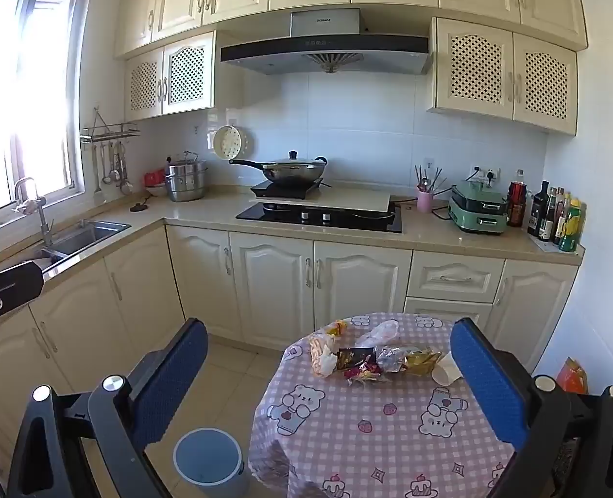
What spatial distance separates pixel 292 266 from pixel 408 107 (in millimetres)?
1031

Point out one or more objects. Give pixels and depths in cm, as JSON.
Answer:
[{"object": "blue bin", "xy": [210, 464], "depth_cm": 91.3}]

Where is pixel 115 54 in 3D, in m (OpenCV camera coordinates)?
(-1.251, -1.200, 1.308)

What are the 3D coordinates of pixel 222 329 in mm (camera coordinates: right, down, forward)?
(-484, 461, 1625)

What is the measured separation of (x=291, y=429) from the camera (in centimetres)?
48.7

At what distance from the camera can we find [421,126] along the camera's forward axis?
143.1 cm

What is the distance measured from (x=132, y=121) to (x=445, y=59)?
1.878 metres

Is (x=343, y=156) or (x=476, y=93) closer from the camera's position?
(x=476, y=93)

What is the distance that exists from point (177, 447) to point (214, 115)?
181.1 centimetres

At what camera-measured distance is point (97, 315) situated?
3.385ft

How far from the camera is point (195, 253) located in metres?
1.455

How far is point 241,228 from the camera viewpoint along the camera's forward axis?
131.0cm

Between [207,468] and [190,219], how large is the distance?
1.128 metres

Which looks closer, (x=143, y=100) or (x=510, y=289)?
(x=510, y=289)

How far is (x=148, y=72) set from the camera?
142.1 centimetres

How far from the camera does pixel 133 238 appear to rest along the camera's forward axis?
4.031ft

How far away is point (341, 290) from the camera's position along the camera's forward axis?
129.1 cm

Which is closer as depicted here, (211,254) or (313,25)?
(313,25)
